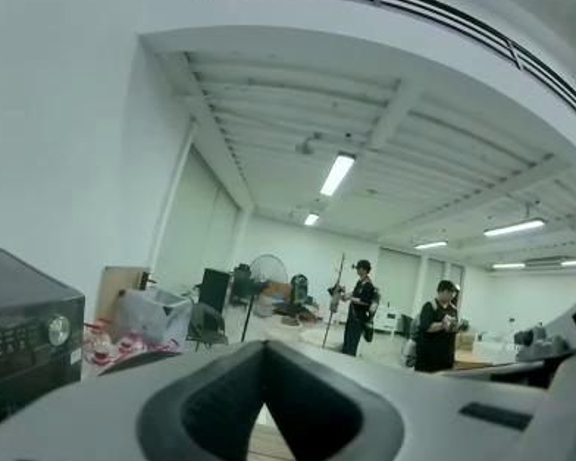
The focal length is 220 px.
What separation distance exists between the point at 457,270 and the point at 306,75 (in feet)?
21.557

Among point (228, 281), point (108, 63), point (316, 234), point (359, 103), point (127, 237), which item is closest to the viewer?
point (108, 63)

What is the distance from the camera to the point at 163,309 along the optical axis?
146.7cm

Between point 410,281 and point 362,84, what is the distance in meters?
5.386

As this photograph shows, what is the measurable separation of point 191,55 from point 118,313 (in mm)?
2311

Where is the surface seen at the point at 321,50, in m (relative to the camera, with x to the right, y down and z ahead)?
(0.235, -1.134, 1.189)

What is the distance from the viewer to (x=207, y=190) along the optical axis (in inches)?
134.30

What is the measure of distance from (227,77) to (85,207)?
1660 mm

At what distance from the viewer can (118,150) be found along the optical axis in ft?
4.070

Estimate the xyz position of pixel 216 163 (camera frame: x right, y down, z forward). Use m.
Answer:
(-1.109, -1.068, 3.305)

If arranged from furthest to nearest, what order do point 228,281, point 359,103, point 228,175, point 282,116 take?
point 228,175
point 228,281
point 282,116
point 359,103

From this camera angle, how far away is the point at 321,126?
234.1 cm

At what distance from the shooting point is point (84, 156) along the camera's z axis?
0.968 meters

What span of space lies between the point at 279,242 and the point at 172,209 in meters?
2.978

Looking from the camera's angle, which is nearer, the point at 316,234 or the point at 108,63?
the point at 108,63

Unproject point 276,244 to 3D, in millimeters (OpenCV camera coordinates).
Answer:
(-250, 322, 5089)

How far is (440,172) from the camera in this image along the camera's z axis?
2600mm

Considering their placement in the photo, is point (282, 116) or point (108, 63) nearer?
point (108, 63)

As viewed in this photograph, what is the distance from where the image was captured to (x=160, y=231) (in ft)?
6.528

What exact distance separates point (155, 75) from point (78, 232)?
4.420 feet

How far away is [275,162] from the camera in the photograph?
11.180 feet

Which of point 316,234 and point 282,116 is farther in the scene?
point 316,234

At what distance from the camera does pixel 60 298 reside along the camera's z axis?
1.027 ft
